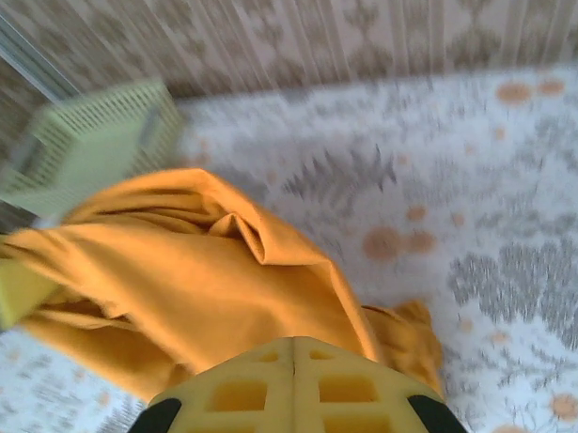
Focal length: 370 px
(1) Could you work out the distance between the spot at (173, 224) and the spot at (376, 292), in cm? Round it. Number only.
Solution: 25
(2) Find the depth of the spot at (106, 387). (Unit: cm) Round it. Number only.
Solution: 45
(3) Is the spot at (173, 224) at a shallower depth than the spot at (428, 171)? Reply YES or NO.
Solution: YES
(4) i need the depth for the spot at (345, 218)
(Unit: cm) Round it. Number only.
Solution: 46
